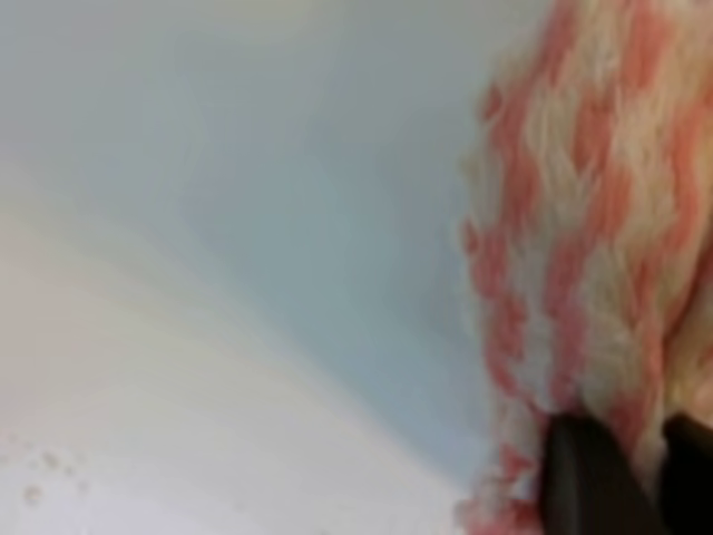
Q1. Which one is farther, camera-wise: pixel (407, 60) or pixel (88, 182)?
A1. pixel (88, 182)

